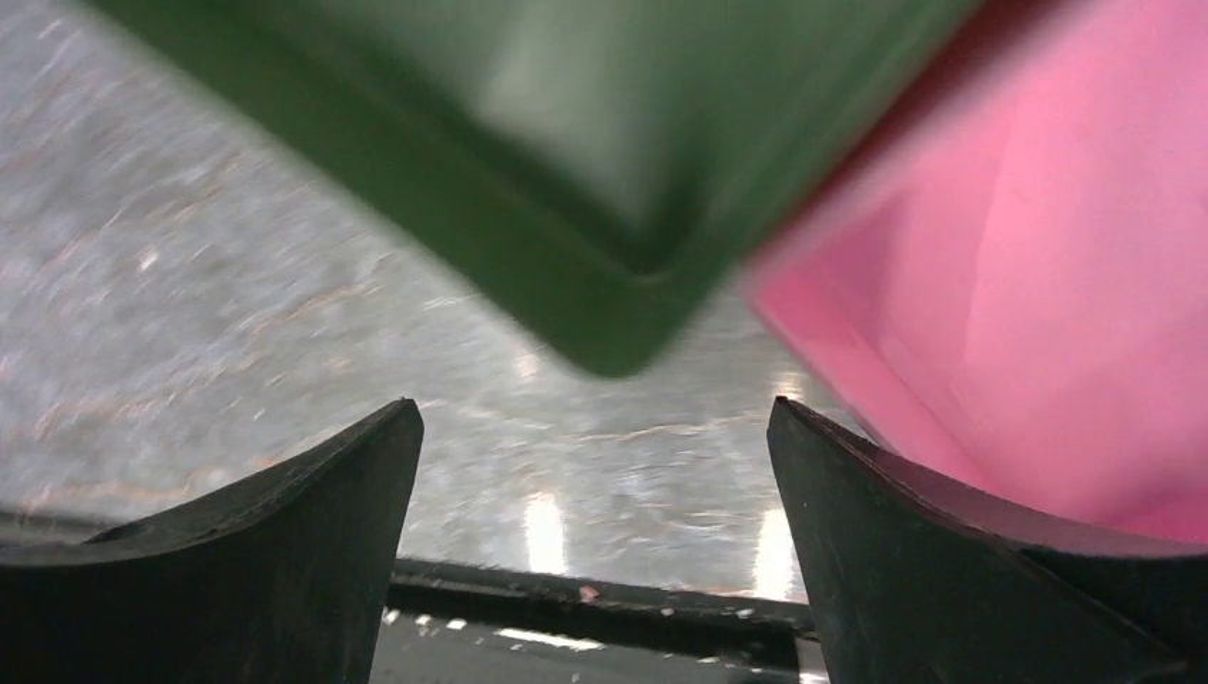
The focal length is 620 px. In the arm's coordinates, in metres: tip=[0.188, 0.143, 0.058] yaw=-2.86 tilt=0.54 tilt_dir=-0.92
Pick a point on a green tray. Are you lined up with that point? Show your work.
Green tray: at (589, 138)
Where the gripper would land: (626, 344)
Offset right in the image ≈ -0.010 m
Offset up in the image ≈ 0.061 m
Image right, in the arm's axes = (cos(yaw), sin(yaw)) = (cos(-2.86), sin(-2.86)) = (-0.961, -0.278)
Image up, in the arm's axes = (-sin(yaw), cos(yaw)) = (0.278, -0.961)
Move = offset right * image right + offset up * image up = -0.010 * (-0.961, -0.278) + 0.061 * (0.278, -0.961) = (0.027, -0.056) m
Goal = tip + move = (0.188, 0.143) + (0.027, -0.056) = (0.215, 0.087) m
Length of the move = sqrt(0.027^2 + (-0.056)^2) = 0.062 m
Lined up (within 0.02 m)? 0.062 >= 0.02, so no
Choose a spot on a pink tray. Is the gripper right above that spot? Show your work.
Pink tray: at (979, 285)
Where the gripper would land: (626, 344)
Offset right in the image ≈ 0.097 m
Offset up in the image ≈ 0.023 m
Image right, in the arm's axes = (cos(yaw), sin(yaw)) = (cos(-2.86), sin(-2.86)) = (-0.961, -0.278)
Image up, in the arm's axes = (-sin(yaw), cos(yaw)) = (0.278, -0.961)
Move = offset right * image right + offset up * image up = 0.097 * (-0.961, -0.278) + 0.023 * (0.278, -0.961) = (-0.087, -0.049) m
Goal = tip + move = (0.188, 0.143) + (-0.087, -0.049) = (0.101, 0.094) m
Length of the move = sqrt((-0.087)^2 + (-0.049)^2) = 0.100 m
Lined up (within 0.02 m)? 0.100 >= 0.02, so no
